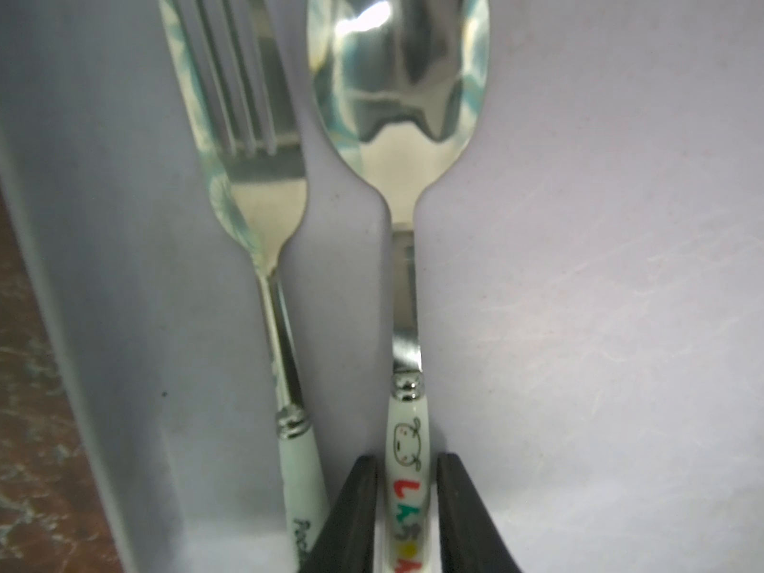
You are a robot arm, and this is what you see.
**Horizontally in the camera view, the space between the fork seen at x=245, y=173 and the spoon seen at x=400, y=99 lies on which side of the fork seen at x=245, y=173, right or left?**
right

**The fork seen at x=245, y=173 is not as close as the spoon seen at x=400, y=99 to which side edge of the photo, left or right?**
right

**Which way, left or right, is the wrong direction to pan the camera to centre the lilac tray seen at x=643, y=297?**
left

